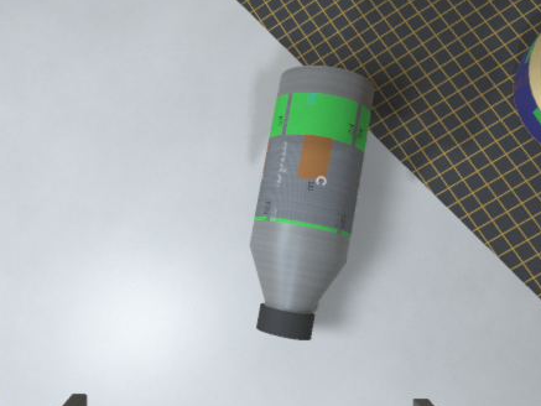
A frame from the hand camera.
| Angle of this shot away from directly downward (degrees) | 12 |
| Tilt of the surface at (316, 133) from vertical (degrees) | 86 |
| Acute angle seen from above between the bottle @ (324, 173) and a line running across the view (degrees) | 80 |
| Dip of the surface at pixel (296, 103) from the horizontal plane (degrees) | 25 |
